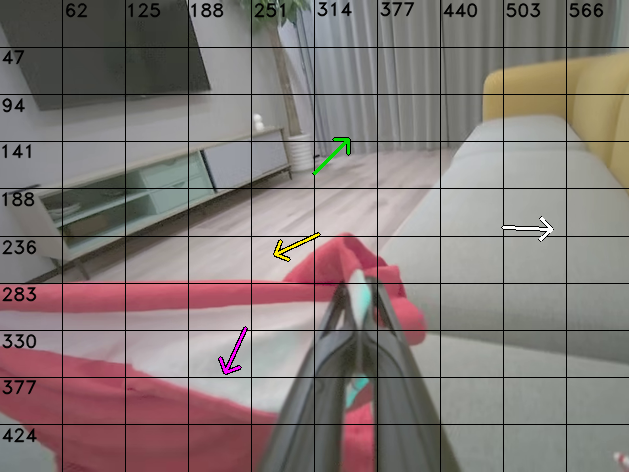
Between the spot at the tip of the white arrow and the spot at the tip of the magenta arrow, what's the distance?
0.70 m.
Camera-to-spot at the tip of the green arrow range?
3.91 m.
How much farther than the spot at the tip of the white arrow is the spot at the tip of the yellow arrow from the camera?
1.09 m.
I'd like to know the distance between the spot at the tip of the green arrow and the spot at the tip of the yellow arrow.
2.62 m.
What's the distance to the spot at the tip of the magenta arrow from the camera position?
0.12 m.
